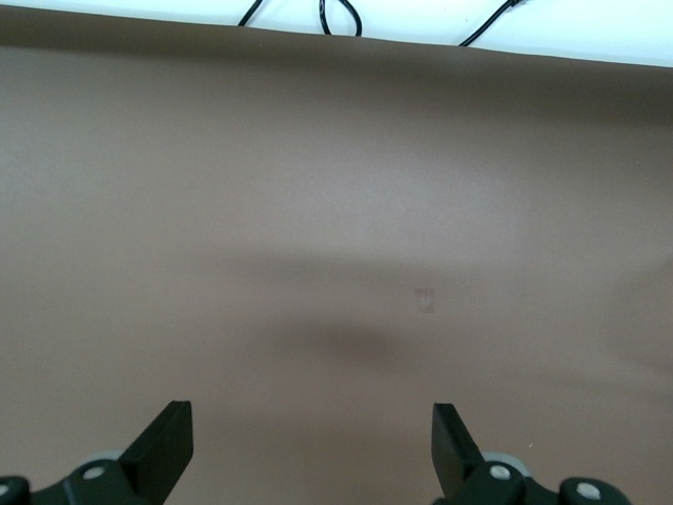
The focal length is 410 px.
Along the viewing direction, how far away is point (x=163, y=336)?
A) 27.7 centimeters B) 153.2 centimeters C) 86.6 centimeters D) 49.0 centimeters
D
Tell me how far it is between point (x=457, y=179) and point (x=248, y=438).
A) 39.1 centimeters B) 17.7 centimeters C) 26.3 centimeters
A
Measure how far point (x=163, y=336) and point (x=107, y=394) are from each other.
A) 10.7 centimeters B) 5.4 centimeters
A
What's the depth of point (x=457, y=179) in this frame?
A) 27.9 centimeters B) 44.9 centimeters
B
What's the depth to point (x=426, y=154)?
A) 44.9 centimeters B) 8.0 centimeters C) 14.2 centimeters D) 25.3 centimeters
A
